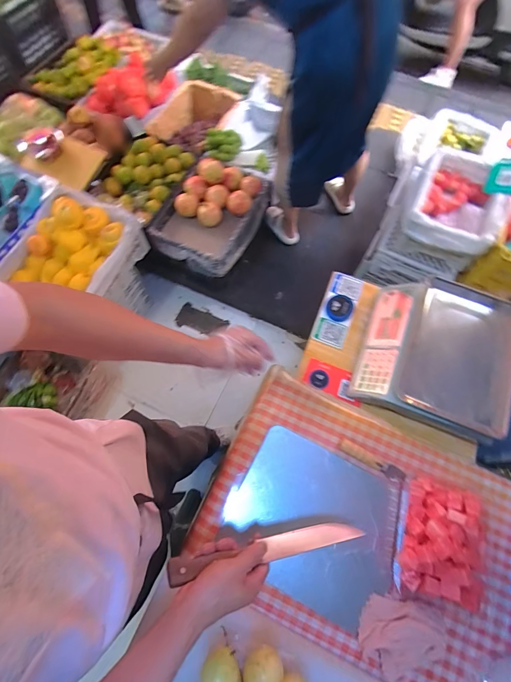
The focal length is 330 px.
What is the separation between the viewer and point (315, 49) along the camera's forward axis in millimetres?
955

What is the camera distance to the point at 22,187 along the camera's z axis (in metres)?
1.25

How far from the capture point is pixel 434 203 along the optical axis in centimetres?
125.8

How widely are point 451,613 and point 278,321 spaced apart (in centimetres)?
127.7

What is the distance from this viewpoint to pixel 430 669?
1.699ft

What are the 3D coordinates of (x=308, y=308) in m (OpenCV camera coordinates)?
(0.274, -0.168, 1.694)

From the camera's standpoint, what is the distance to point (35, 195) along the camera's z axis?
1.23m

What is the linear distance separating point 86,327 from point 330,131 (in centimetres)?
111.7

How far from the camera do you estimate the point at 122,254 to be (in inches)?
49.10

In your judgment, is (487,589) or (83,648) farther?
(487,589)

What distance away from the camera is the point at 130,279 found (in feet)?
4.46

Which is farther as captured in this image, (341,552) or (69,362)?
(69,362)

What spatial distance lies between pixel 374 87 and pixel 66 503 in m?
1.39

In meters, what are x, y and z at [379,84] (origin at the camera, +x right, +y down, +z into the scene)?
(0.411, -0.853, 1.097)

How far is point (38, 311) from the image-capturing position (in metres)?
0.38

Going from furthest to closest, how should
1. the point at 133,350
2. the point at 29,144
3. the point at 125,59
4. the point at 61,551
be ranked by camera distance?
1. the point at 125,59
2. the point at 29,144
3. the point at 133,350
4. the point at 61,551

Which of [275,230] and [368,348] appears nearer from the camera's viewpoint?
[368,348]

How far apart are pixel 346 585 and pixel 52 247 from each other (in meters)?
1.33

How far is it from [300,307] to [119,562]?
143.1 cm

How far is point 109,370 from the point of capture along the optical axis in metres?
1.47

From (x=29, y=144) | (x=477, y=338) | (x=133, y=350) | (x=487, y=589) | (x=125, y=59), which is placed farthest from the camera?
(x=125, y=59)

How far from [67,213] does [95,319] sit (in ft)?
3.13

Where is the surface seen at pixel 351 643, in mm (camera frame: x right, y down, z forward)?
(152, 479, 523)
